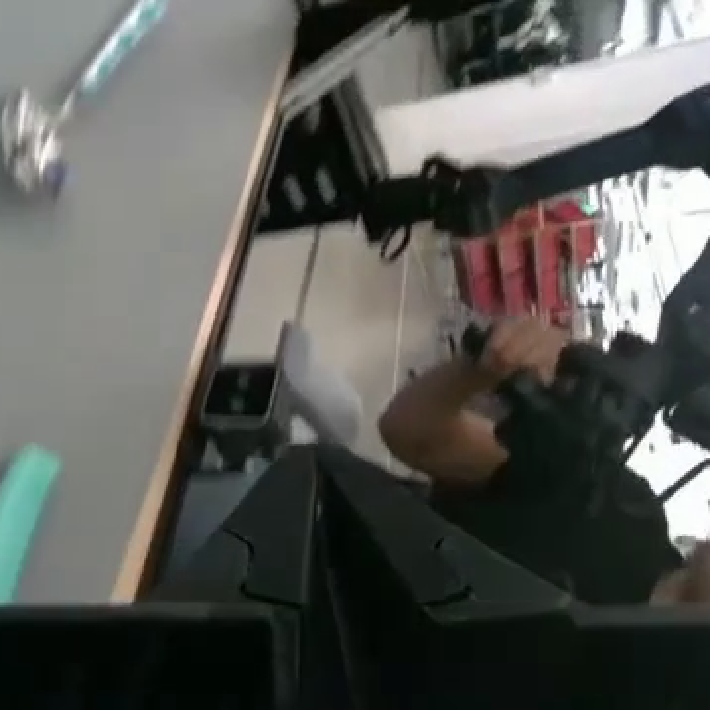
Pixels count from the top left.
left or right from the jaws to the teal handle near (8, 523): Left
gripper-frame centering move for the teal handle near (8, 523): Left: 0.10 meters / down: 0.08 meters
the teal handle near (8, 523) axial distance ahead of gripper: 0.11 meters
